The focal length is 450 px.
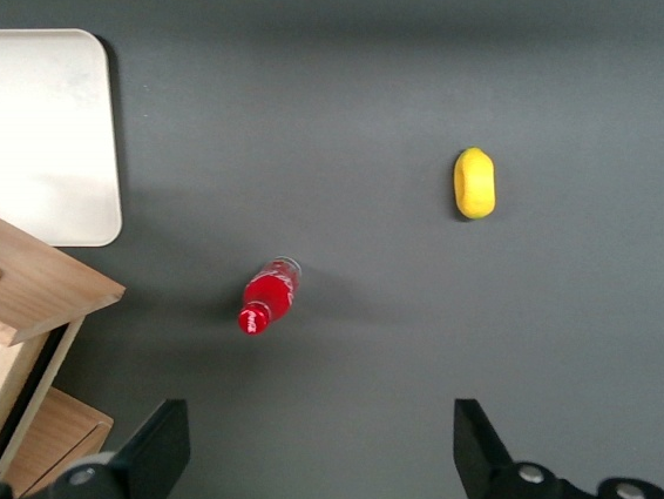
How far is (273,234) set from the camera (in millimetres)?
603

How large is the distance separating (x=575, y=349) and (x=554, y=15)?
0.437 m

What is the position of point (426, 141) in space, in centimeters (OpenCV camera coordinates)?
(12.1, -13.8, 57.4)

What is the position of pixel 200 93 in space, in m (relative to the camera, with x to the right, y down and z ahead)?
(-0.166, -0.197, 0.574)

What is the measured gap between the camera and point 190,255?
2.007 ft

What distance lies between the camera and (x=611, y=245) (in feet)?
1.933

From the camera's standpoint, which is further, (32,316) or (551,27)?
(551,27)

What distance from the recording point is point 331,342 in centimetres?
62.7

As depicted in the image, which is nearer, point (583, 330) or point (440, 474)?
point (583, 330)

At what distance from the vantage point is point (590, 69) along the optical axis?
0.552 meters

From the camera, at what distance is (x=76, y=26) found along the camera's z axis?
0.564 meters

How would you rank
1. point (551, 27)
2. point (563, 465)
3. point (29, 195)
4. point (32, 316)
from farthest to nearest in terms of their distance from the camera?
point (563, 465), point (29, 195), point (551, 27), point (32, 316)

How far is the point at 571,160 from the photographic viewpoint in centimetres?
57.1

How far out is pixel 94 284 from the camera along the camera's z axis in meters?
0.426

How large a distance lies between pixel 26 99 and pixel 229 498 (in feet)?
2.036

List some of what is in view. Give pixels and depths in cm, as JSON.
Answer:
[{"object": "lemon", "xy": [475, 183], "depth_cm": 53.0}, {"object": "red bottle", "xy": [266, 298], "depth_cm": 46.0}]

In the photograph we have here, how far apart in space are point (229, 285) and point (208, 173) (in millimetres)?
152

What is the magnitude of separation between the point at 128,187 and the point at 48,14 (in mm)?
225
